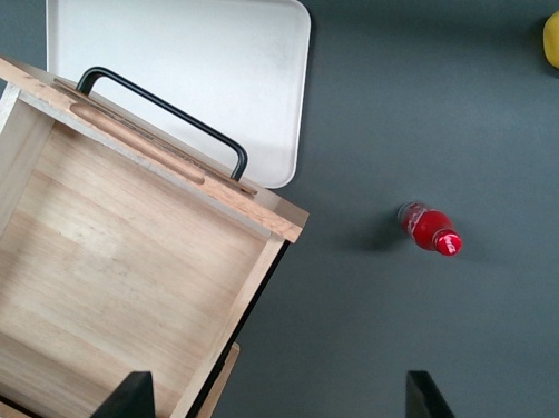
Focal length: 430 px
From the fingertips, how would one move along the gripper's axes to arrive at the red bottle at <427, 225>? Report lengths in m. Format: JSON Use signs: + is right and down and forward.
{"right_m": 0.155, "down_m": -0.016, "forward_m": 0.358}

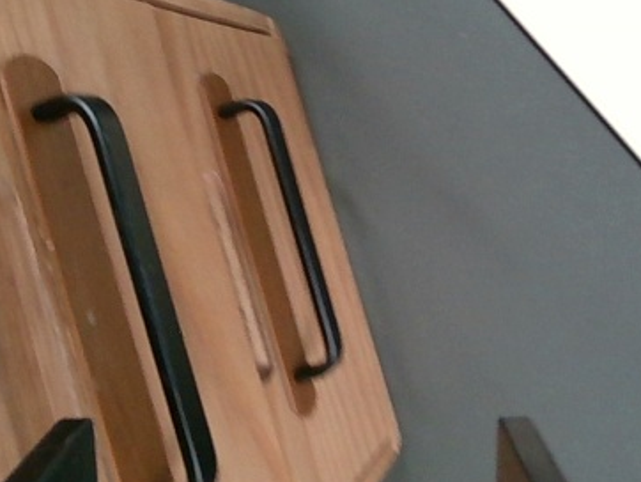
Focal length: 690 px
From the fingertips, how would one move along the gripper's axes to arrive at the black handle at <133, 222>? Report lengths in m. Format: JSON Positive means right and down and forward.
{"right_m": -0.068, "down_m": -0.029, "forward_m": 0.113}

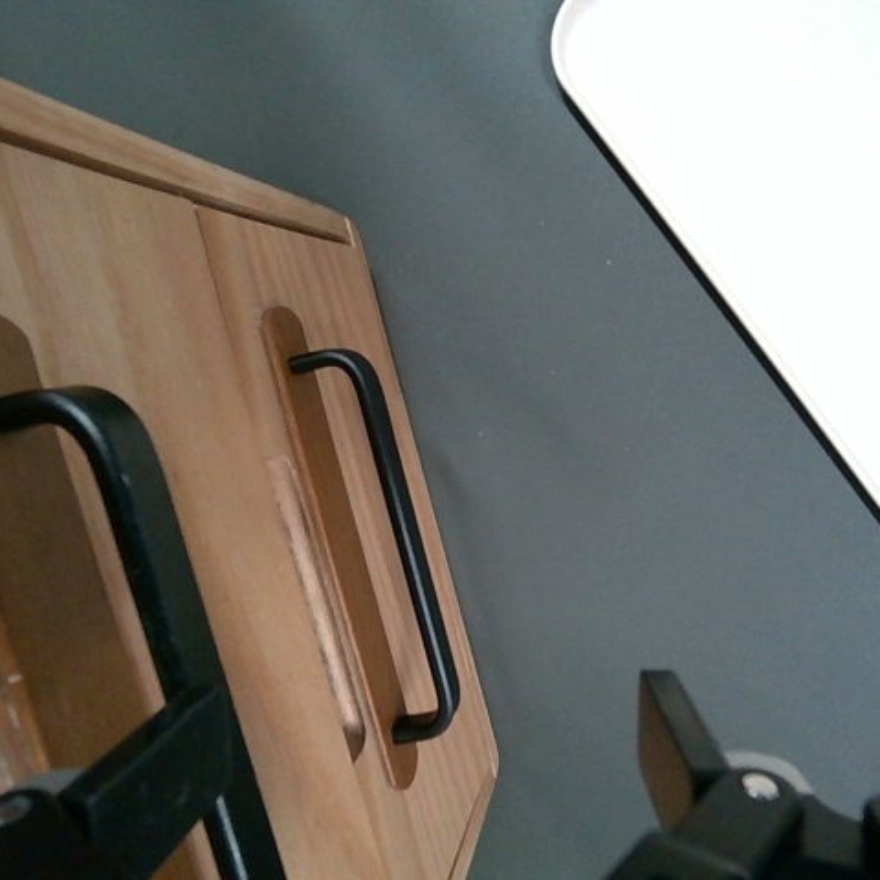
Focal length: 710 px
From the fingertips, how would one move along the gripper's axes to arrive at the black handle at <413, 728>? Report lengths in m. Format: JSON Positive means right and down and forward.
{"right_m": -0.015, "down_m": 0.090, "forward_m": 0.139}

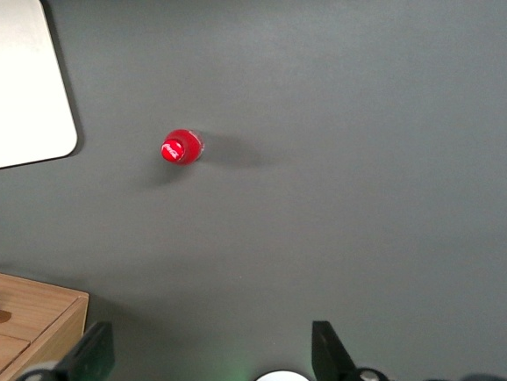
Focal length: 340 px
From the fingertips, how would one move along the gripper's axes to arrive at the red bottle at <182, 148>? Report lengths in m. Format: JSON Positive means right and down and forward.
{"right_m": -0.050, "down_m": -0.096, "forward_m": 0.277}

